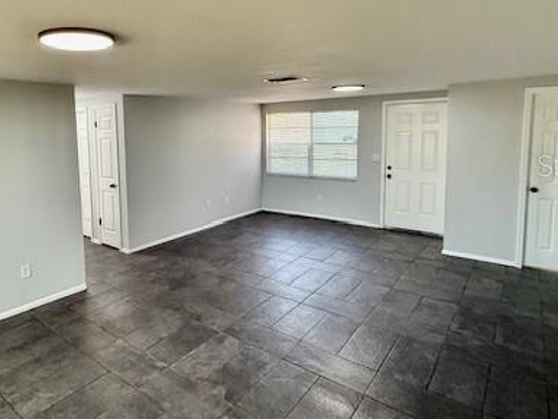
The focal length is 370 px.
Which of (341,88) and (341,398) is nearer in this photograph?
(341,398)

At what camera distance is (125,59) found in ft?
7.57

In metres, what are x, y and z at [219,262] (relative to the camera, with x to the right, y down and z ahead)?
(-0.80, 0.65, 4.77)

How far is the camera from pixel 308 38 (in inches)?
80.6

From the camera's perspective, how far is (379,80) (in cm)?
419

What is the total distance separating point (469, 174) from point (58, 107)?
4.76 metres

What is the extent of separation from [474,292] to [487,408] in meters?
1.79

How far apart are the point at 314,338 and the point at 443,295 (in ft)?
5.34

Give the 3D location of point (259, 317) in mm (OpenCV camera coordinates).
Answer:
(-214, 939, 3492)

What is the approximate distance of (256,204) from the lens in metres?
7.55

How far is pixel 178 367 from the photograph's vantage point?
272cm

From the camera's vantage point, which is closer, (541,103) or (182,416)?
(182,416)

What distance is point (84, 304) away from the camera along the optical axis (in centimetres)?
351

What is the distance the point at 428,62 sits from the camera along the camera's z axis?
10.2 feet

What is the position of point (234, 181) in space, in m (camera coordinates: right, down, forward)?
(-0.86, -0.54, 6.79)

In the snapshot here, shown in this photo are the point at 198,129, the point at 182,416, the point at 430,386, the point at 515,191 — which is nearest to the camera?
the point at 182,416

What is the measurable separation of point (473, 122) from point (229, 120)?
3558mm

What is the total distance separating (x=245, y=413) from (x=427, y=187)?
15.4ft

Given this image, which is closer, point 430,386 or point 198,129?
point 430,386

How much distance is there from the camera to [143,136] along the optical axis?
4846 mm

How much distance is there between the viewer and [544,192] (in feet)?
15.5

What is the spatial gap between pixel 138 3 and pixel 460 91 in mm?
4440

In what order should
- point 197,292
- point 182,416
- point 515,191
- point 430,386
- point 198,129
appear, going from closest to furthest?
point 182,416, point 430,386, point 197,292, point 515,191, point 198,129
